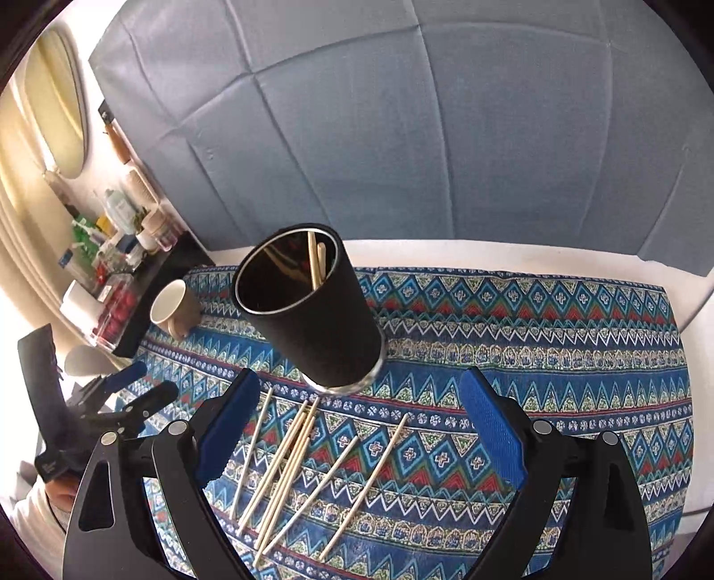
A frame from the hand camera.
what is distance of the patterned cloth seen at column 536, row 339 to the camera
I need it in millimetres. The depth is 272 millimetres.
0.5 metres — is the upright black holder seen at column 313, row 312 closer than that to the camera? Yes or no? yes
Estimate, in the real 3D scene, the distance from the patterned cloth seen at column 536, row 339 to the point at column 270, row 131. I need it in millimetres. They're about 431 millimetres apart.
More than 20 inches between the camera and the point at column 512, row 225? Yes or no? no
